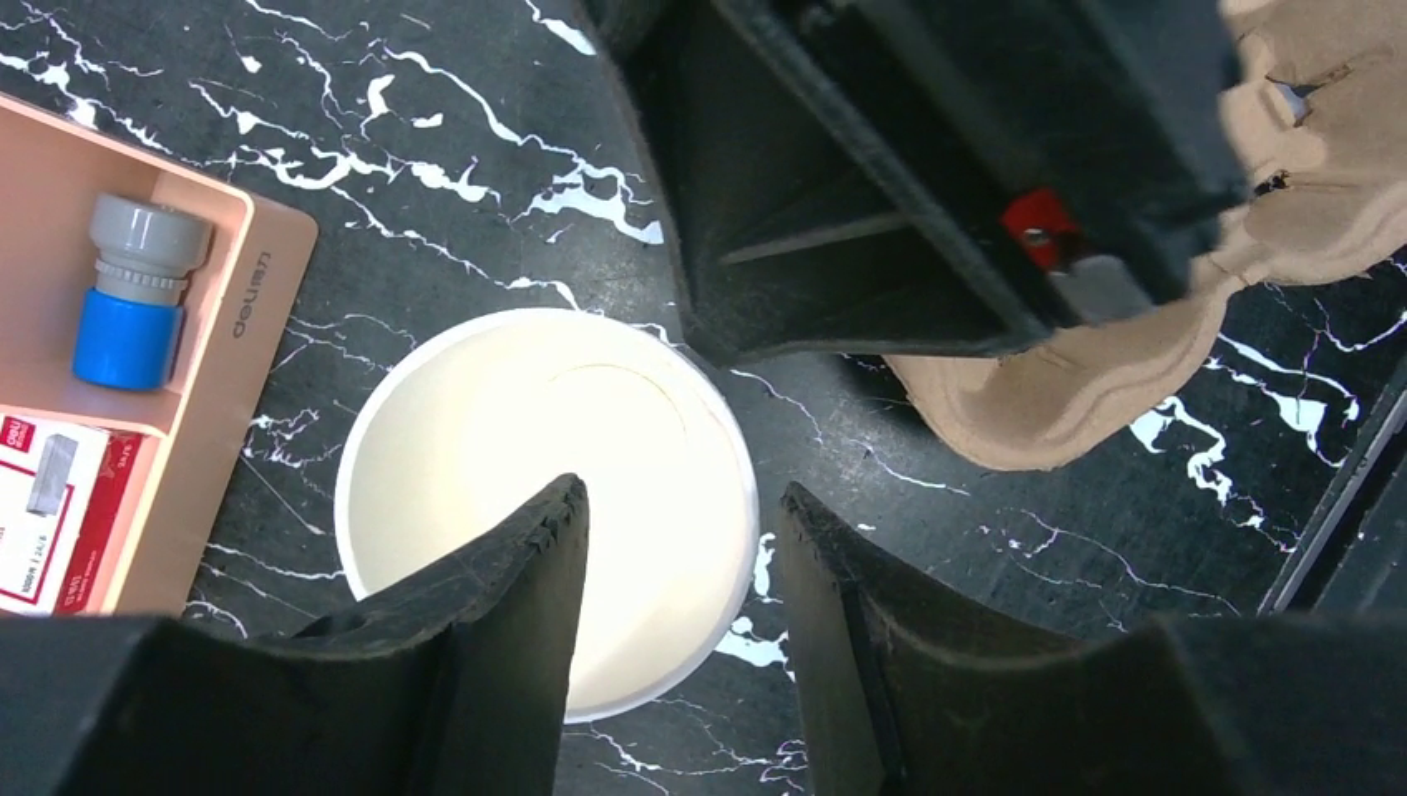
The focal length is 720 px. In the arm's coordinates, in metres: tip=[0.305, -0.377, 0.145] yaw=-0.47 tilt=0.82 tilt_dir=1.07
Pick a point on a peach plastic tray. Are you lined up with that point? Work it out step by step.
Peach plastic tray: at (65, 165)
Spot straight below the gripper: (673, 432)
Error right in the picture ≈ -0.191 m
Error up in the picture ≈ 0.087 m
Picture right, in the arm's axes = (cos(yaw), sin(yaw)) = (cos(-0.47), sin(-0.47)) = (0.892, -0.453)
Picture up, in the arm's axes = (-sin(yaw), cos(yaw)) = (0.453, 0.892)
Move = error right × picture right + error up × picture up = -0.191 × (0.892, -0.453) + 0.087 × (0.453, 0.892) = (-0.131, 0.164) m
Target = tip + move = (0.305, -0.377) + (-0.131, 0.164) = (0.174, -0.213) m
Length of the move = √((-0.131)² + 0.164²) = 0.210 m
Lined up (within 0.02 m)? 0.210 ≥ 0.02, so no
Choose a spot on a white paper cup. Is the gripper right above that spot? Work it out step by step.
White paper cup: at (545, 393)
Spot straight below the gripper: (673, 432)
Error right in the picture ≈ -0.030 m
Error up in the picture ≈ 0.019 m
Picture right, in the arm's axes = (cos(yaw), sin(yaw)) = (cos(-0.47), sin(-0.47)) = (0.892, -0.453)
Picture up, in the arm's axes = (-sin(yaw), cos(yaw)) = (0.453, 0.892)
Move = error right × picture right + error up × picture up = -0.030 × (0.892, -0.453) + 0.019 × (0.453, 0.892) = (-0.018, 0.031) m
Target = tip + move = (0.305, -0.377) + (-0.018, 0.031) = (0.287, -0.346) m
Length of the move = √((-0.018)² + 0.031²) = 0.036 m
Lined up (within 0.02 m)? 0.036 ≥ 0.02, so no
